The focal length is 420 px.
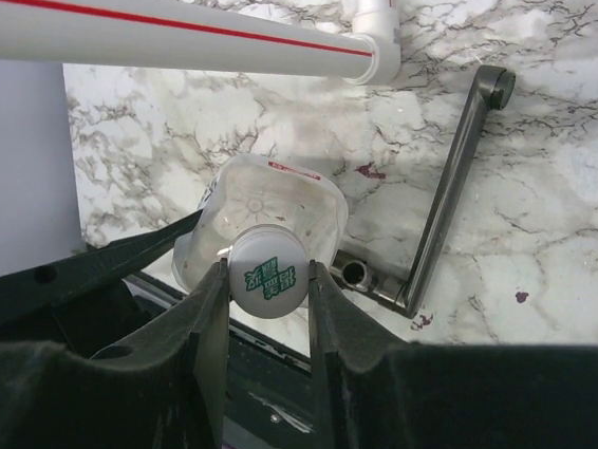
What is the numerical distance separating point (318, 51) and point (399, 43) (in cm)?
10.7

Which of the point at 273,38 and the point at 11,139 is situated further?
the point at 11,139

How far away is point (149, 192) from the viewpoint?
0.547 metres

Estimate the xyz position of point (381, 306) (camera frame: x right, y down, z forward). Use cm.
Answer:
(7.4, 7.3, 37.2)

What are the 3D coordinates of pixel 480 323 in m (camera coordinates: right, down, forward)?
(0.140, 0.077, 0.322)

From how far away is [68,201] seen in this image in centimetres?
69.8

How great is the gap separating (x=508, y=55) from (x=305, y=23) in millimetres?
166

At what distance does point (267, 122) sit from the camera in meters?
0.400

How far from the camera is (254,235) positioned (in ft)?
0.482

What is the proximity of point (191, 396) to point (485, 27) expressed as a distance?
28.9cm

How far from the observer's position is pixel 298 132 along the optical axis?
1.250 ft

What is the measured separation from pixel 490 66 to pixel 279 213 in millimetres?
182

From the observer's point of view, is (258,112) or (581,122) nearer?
(581,122)

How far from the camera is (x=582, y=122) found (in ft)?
0.832

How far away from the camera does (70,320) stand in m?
0.200

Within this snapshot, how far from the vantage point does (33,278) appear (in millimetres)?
173

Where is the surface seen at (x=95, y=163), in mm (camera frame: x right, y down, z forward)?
(-306, -92, 613)

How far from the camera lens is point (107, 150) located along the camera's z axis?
1.924 feet

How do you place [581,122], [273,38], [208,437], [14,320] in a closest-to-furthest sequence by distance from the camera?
[208,437] < [14,320] < [273,38] < [581,122]

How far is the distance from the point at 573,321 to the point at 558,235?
6.1cm

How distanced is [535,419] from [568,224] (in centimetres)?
28.9

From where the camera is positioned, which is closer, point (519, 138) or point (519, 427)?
point (519, 427)

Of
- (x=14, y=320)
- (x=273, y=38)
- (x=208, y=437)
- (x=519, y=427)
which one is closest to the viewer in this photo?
(x=519, y=427)
